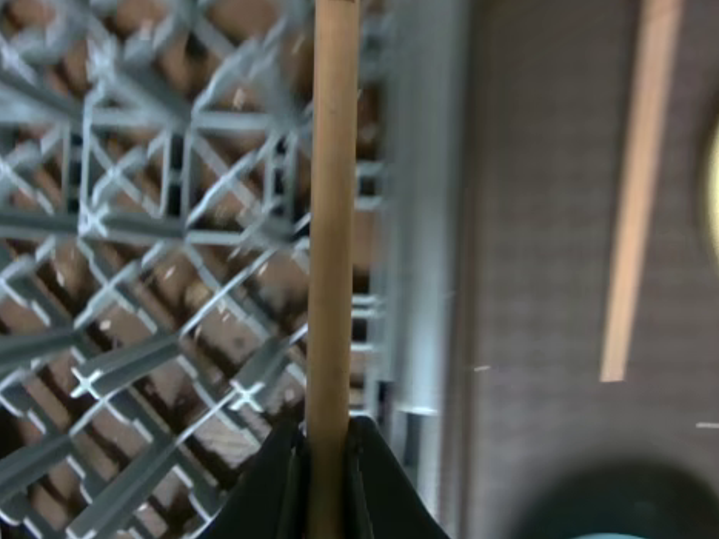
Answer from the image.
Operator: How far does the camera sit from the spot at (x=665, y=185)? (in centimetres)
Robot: 24.5 centimetres
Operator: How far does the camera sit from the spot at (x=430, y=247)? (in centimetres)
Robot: 15.0 centimetres
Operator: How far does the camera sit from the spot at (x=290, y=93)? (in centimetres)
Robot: 23.0 centimetres
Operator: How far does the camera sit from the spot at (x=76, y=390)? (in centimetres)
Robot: 23.0 centimetres
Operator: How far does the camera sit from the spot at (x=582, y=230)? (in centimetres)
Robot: 24.5 centimetres
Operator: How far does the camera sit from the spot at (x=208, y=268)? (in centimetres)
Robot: 22.7 centimetres
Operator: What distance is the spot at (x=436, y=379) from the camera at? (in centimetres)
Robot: 15.0 centimetres
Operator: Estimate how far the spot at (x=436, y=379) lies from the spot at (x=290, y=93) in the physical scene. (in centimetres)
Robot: 15.0 centimetres
